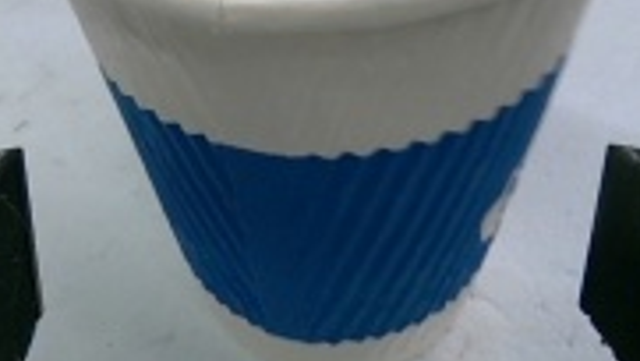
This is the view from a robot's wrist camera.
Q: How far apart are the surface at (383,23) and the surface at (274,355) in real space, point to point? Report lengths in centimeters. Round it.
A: approx. 8 centimeters
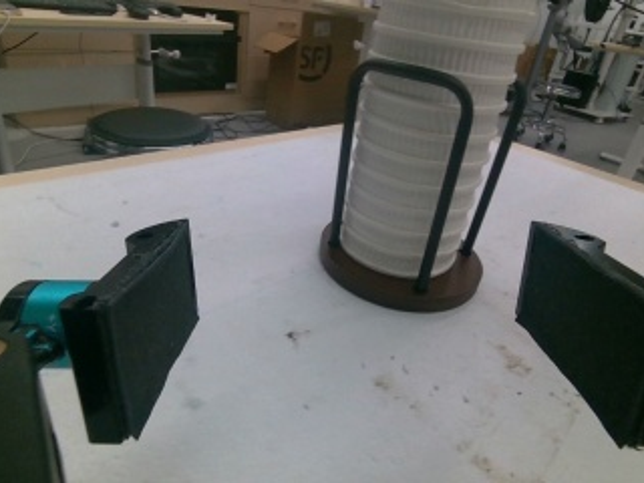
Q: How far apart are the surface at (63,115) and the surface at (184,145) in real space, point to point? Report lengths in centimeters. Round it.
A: approx. 137 centimeters
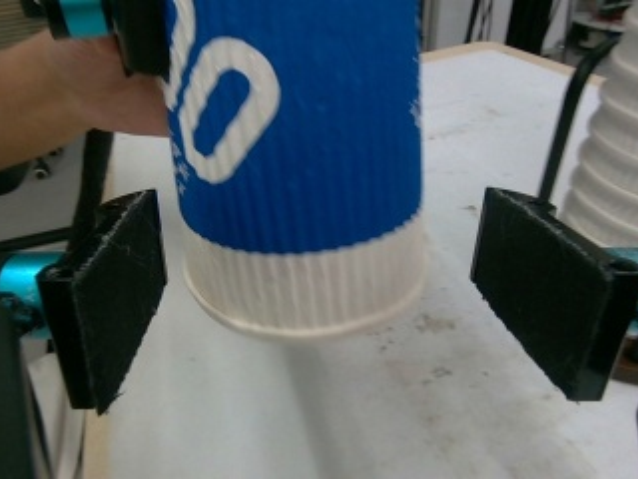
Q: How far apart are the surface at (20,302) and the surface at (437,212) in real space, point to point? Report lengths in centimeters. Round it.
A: approx. 29 centimeters
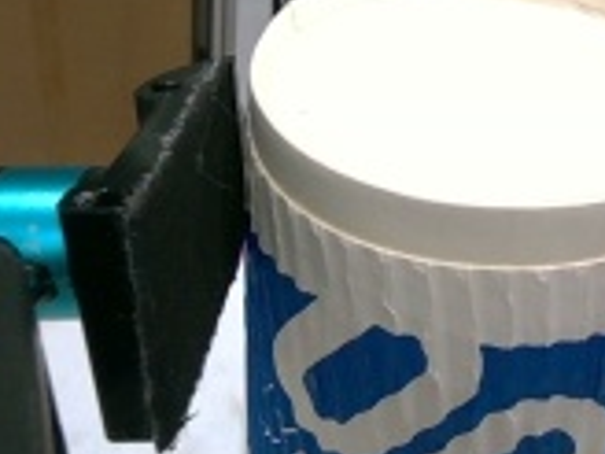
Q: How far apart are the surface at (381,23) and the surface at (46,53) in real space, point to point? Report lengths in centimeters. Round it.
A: approx. 203 centimeters
